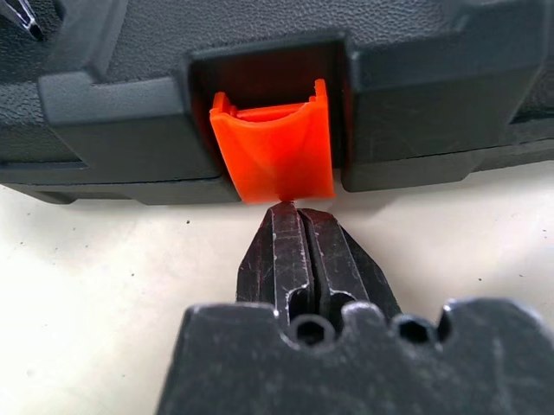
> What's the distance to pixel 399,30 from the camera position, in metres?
about 0.061 m
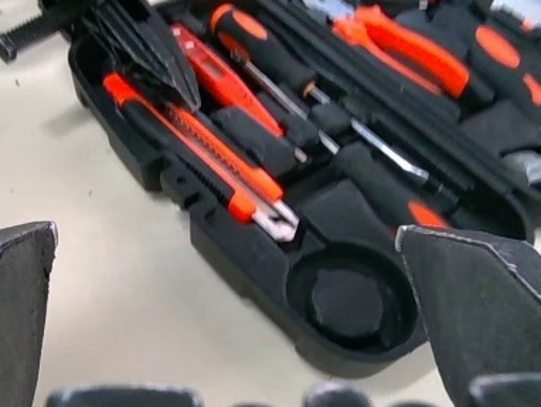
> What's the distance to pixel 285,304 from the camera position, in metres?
about 0.236 m
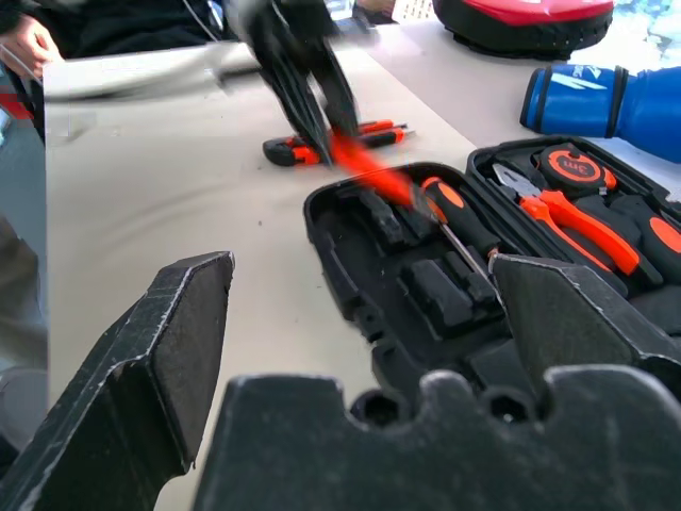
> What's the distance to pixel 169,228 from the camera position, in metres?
about 0.321 m
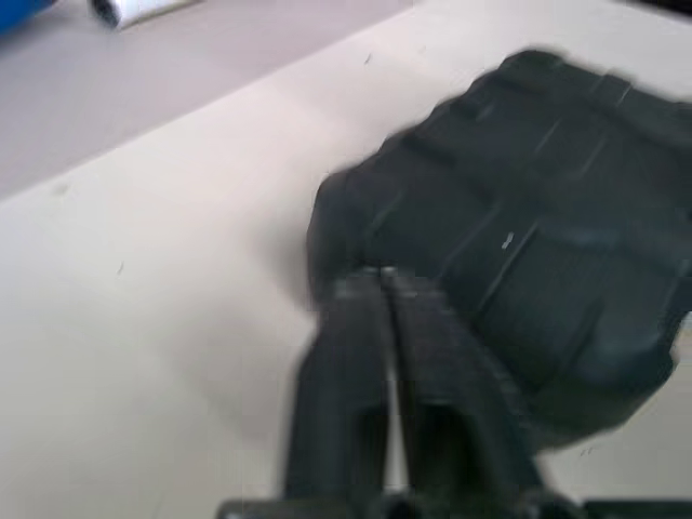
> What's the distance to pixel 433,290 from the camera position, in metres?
about 0.083 m
